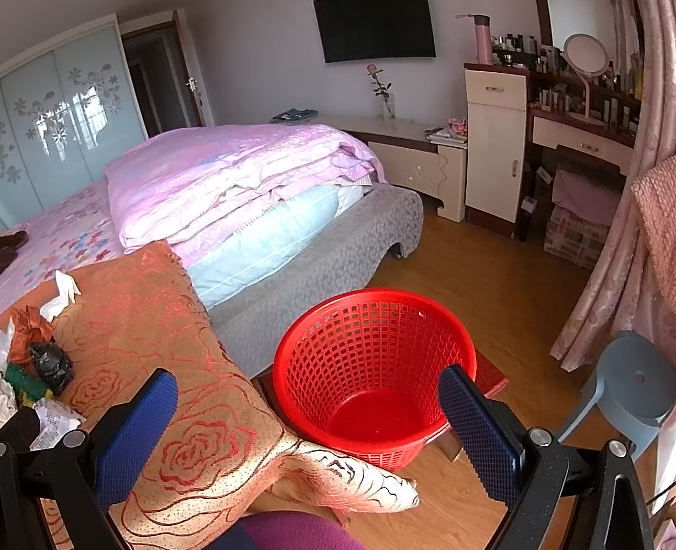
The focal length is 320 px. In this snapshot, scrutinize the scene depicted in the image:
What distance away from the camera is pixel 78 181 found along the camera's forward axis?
2.57 meters

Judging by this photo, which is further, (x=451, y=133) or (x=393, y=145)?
(x=393, y=145)

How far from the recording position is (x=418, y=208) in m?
1.24

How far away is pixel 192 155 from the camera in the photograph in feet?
3.33

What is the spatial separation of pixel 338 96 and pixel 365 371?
228.1cm

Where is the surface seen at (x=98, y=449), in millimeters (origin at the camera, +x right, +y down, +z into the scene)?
(-57, 43, 54)

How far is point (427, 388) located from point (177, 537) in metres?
0.34

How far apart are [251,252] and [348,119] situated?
1603mm

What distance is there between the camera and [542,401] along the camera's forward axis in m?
0.74

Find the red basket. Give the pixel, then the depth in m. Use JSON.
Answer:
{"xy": [374, 372], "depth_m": 0.449}

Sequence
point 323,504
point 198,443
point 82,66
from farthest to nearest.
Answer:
1. point 82,66
2. point 323,504
3. point 198,443

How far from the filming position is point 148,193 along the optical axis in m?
0.76

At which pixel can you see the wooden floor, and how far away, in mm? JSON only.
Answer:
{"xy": [484, 273], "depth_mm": 1219}

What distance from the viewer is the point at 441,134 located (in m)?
1.40

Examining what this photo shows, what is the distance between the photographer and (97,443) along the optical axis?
55 millimetres

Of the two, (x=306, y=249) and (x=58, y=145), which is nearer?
(x=306, y=249)

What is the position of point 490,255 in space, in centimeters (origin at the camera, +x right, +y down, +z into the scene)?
(67.3, -8.6, 130.7)

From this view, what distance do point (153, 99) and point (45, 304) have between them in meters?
3.88

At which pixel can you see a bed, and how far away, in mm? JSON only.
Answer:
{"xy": [233, 183], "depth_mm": 827}

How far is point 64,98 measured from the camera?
2069 mm
